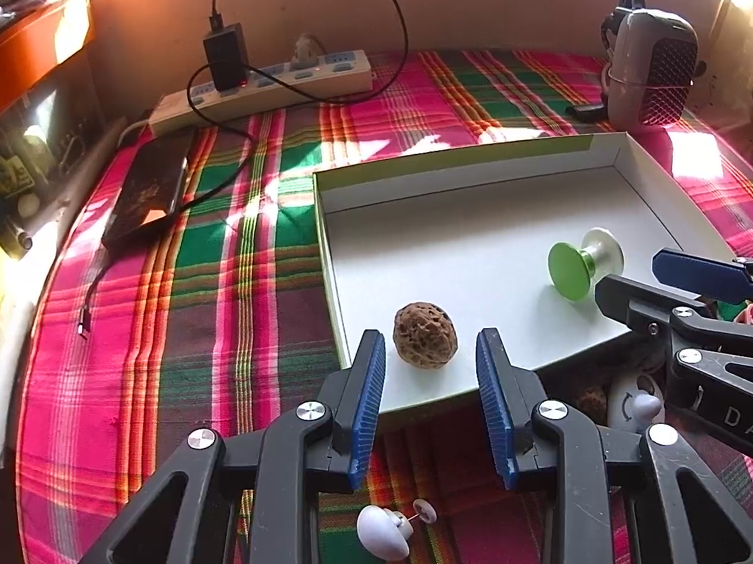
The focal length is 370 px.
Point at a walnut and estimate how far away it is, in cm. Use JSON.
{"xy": [423, 334], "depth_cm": 15.2}
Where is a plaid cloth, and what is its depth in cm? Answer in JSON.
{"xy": [211, 329], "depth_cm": 17.8}
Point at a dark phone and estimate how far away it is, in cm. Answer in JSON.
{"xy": [151, 194], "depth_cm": 23.4}
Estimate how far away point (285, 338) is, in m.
0.178
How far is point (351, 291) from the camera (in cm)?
19.6
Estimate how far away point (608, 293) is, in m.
0.140
